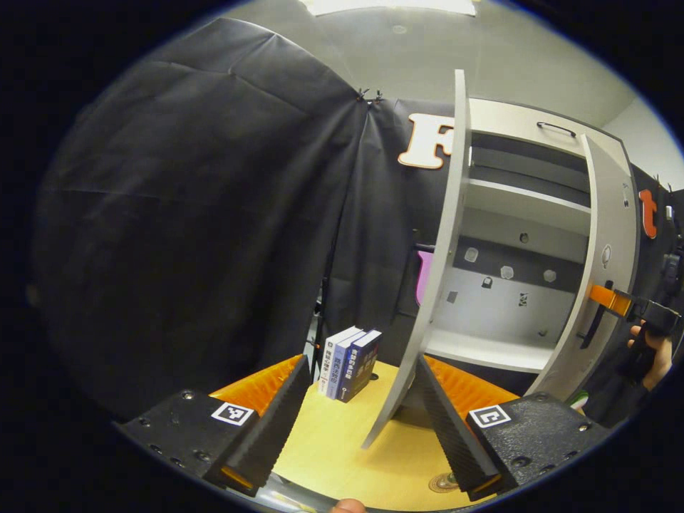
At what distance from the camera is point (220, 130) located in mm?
384

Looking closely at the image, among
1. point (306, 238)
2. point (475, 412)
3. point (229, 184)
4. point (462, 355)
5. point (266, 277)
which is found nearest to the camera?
point (475, 412)

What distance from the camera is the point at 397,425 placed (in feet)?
1.483

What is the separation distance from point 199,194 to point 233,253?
0.608ft

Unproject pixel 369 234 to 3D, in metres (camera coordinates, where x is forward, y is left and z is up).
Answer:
(0.819, -0.099, 0.090)

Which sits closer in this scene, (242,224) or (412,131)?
(242,224)

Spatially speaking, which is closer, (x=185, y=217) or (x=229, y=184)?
(x=185, y=217)

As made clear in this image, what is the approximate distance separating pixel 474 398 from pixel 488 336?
0.596m

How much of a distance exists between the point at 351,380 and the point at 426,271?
47.4cm

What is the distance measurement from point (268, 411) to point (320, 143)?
0.752 metres

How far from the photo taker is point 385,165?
79.7cm

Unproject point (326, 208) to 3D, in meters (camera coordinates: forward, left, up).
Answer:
(0.733, 0.052, 0.179)

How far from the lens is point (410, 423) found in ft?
1.492

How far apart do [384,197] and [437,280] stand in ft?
2.127

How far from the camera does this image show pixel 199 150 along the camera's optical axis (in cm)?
36.8

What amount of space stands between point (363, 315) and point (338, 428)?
49.7 centimetres

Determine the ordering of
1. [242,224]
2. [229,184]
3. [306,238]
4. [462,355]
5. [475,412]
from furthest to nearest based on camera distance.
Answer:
[306,238], [242,224], [229,184], [462,355], [475,412]

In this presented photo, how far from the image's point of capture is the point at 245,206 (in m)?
0.514

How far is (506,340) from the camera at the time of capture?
48.0 cm

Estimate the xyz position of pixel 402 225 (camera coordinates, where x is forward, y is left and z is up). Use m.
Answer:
(0.778, -0.214, 0.126)

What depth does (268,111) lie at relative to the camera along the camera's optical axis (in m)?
0.461

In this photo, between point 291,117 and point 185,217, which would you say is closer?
point 185,217

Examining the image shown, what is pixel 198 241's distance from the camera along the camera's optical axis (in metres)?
0.437
